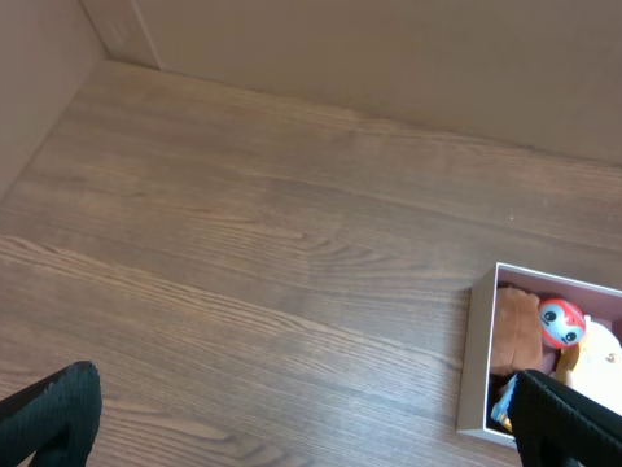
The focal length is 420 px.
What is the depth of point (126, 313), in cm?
57.1
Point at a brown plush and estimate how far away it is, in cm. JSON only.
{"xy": [516, 332], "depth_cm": 47.5}
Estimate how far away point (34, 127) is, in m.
0.67
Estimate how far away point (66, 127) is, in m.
0.71
